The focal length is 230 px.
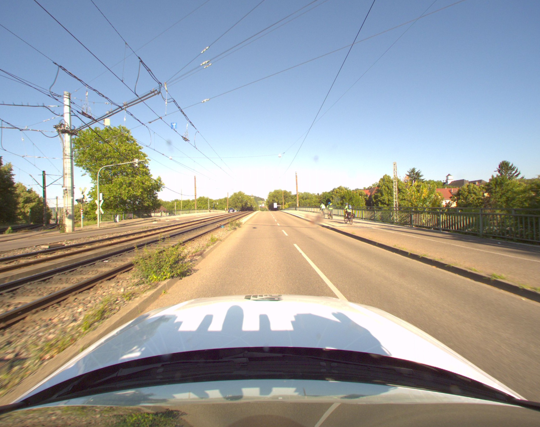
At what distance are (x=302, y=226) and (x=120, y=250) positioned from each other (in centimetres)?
1295

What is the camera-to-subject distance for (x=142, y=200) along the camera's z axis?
36680 mm

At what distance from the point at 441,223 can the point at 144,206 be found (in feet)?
128

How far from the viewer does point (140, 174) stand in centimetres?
3590

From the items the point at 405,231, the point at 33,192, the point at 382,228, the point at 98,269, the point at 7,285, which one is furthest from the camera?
the point at 33,192

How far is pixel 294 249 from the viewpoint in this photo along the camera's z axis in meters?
8.44

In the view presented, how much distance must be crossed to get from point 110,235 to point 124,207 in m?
23.2

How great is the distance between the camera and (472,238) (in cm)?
963

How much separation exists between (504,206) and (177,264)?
12343 millimetres

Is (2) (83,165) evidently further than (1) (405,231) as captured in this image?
Yes

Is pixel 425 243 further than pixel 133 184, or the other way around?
pixel 133 184

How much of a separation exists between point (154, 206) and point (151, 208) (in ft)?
4.99

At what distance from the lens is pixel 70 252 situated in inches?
299

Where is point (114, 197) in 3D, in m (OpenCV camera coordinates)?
(-24.36, -2.49, 34.73)

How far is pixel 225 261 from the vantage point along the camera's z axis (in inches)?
265

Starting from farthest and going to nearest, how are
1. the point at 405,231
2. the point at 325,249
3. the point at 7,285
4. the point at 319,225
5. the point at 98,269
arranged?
the point at 319,225
the point at 405,231
the point at 325,249
the point at 98,269
the point at 7,285

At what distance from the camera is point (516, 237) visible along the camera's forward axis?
8.61 meters

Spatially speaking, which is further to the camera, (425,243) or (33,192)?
(33,192)

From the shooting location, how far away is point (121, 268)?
5530 millimetres

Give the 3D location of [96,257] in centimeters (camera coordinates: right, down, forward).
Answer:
(-569, 141, 729)

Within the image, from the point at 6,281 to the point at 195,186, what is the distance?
66656mm

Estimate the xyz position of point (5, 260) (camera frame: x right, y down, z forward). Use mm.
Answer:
(-8290, 1450, 6837)

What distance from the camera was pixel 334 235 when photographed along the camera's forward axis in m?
12.5
